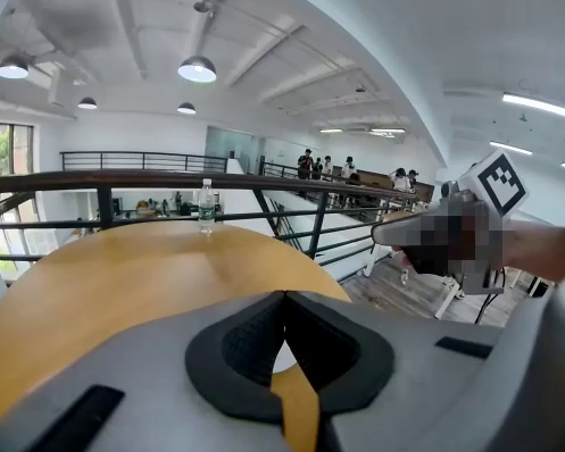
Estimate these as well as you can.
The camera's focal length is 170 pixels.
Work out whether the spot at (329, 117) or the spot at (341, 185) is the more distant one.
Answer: spot at (329, 117)
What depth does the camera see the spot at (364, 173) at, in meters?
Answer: 5.94
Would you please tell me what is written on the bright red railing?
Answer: The railing is actually dark rather than bright red, and no writing can be seen on it.
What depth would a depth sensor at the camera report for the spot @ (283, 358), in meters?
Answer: 0.29
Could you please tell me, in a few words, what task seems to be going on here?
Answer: Possibly reaching for a bottle
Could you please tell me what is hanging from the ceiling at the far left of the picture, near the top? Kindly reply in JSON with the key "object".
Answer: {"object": "dome-shaped lamp"}
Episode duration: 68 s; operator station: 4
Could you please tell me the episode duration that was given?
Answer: The episode duration given is 68 seconds.
